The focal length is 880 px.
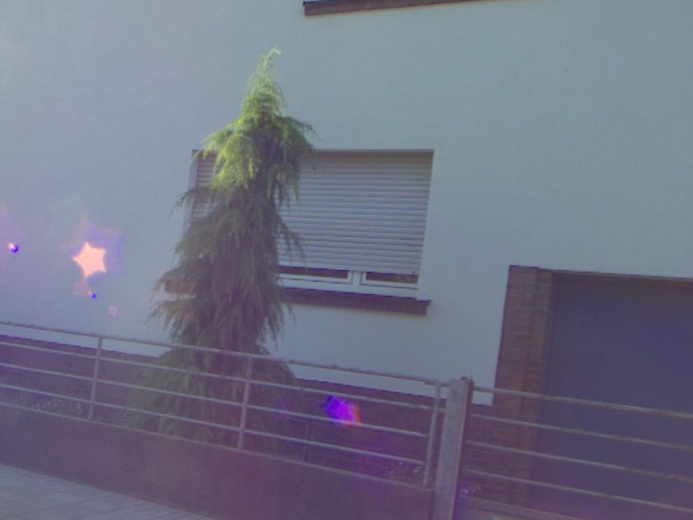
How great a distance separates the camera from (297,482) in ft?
20.2

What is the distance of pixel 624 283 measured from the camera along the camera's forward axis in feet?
28.9

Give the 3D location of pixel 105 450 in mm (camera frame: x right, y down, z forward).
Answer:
(-1933, 1470, 6788)

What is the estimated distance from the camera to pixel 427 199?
9487mm

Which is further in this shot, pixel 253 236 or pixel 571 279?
pixel 571 279

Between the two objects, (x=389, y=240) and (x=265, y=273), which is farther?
(x=389, y=240)

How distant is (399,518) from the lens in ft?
19.2

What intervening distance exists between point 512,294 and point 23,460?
4834 millimetres

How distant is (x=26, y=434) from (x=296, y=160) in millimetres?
3392

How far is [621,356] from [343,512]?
3799mm

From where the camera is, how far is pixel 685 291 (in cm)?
866

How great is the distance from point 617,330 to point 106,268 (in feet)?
18.9

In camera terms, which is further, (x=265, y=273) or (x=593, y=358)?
(x=593, y=358)

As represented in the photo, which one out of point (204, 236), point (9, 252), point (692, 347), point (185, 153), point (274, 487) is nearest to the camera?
point (274, 487)

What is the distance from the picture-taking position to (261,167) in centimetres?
827

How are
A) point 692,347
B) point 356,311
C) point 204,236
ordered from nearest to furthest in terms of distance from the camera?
1. point 204,236
2. point 692,347
3. point 356,311

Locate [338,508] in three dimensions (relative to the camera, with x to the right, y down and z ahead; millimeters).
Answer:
(-60, 1649, 6027)

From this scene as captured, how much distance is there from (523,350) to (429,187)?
190cm

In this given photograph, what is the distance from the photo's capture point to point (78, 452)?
684cm

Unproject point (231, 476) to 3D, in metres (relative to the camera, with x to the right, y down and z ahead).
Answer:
(-0.84, 1.52, 6.32)

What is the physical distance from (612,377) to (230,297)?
3635 mm

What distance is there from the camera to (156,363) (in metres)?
8.33

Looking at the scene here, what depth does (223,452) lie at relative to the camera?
6.39 metres
